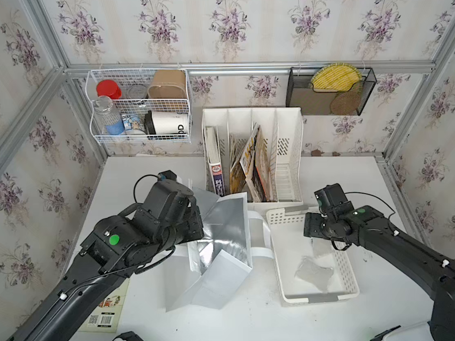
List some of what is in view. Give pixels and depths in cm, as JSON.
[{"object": "colourful history book in organizer", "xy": [262, 185], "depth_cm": 95.5}, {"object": "red lidded jar", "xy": [108, 87], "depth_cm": 93.1}, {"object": "clear plastic bottle", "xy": [111, 120], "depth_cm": 92.9}, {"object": "red white thick book", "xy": [215, 164], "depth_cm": 86.4}, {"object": "brown woven round coaster", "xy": [347, 102], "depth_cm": 98.3}, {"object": "white black cup", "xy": [156, 122], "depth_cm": 95.8}]
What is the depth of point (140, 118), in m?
0.97
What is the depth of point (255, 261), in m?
0.97
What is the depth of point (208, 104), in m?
1.10
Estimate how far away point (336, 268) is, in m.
0.91
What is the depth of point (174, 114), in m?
0.96
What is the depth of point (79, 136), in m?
1.10
